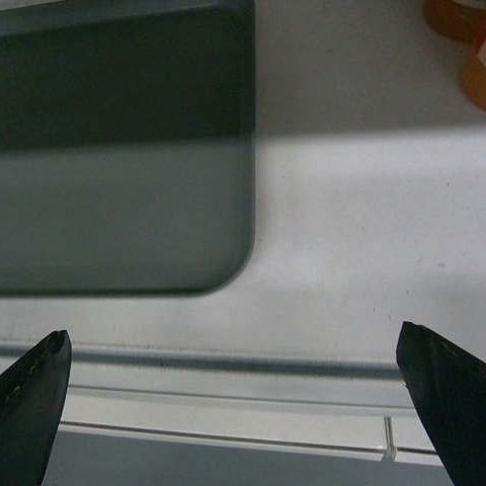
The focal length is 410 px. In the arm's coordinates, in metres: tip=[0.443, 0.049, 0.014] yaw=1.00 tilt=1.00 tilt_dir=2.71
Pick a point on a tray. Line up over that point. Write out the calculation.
Tray: pixel (57, 163)
Going straight down, the gripper lands at: (260, 393)
Error right in the image: about -0.125 m
Error up in the image: about 0.145 m
Image right, in the arm's axes = (cos(yaw), sin(yaw)) = (cos(1.00), sin(1.00)) = (0.540, 0.841)
Image up, in the arm's axes = (-sin(yaw), cos(yaw)) = (-0.841, 0.540)
Move = error right * image right + error up * image up = -0.125 * (0.540, 0.841) + 0.145 * (-0.841, 0.540) = (-0.189, -0.027) m
Goal = tip + move = (0.443, 0.049) + (-0.189, -0.027) = (0.254, 0.022) m
Length of the move = sqrt((-0.189)^2 + (-0.027)^2) = 0.191 m
Lined up before moving (within 0.02 m)? 0.191 >= 0.02, so no
